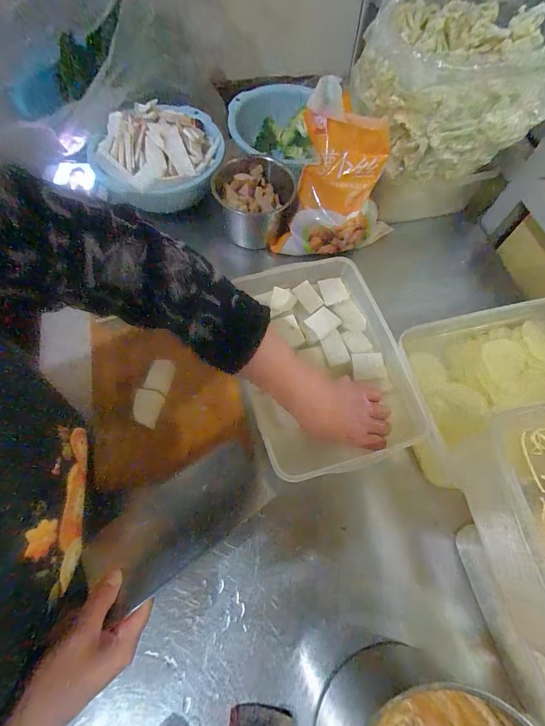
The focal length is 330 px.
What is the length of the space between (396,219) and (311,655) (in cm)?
68.9

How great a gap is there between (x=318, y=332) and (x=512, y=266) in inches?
18.24

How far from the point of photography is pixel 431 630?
376 mm

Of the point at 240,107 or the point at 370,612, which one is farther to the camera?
the point at 240,107

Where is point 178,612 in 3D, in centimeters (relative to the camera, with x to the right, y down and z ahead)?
(-10.7, 28.4, 37.8)

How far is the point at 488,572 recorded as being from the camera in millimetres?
380

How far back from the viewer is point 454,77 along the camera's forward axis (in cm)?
40.8

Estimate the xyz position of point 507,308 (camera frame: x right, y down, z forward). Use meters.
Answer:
(0.326, -0.077, 0.460)

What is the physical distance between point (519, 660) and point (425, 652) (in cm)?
9.2

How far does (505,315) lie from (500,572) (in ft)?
1.065

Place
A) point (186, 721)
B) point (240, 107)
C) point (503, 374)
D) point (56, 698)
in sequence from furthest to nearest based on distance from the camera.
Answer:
point (240, 107)
point (503, 374)
point (186, 721)
point (56, 698)

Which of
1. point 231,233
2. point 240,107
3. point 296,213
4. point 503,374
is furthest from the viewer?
point 240,107

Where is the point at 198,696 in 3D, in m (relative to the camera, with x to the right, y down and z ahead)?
(-0.077, 0.350, 0.348)

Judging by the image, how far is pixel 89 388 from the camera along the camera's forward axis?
476 mm

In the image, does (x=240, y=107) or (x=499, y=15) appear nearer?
(x=499, y=15)

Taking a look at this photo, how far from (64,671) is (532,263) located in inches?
33.35

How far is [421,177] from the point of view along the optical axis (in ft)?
1.779

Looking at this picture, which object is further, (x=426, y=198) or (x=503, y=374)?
(x=426, y=198)

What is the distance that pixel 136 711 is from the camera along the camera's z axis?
1.112 feet

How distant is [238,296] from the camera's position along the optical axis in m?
0.305

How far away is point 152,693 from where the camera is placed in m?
0.347

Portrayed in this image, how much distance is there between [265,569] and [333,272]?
40.2 cm

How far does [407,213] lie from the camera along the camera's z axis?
2.052 feet
